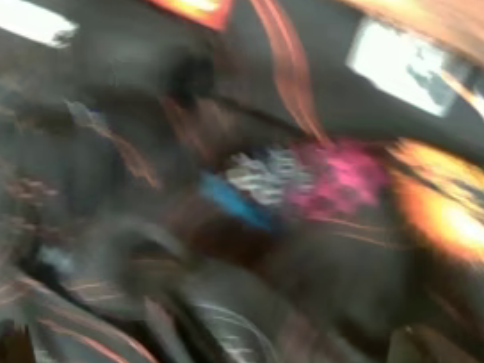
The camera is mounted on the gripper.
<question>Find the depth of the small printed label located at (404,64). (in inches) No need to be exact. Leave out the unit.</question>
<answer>7</answer>
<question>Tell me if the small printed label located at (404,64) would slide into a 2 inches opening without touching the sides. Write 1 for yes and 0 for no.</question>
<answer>1</answer>
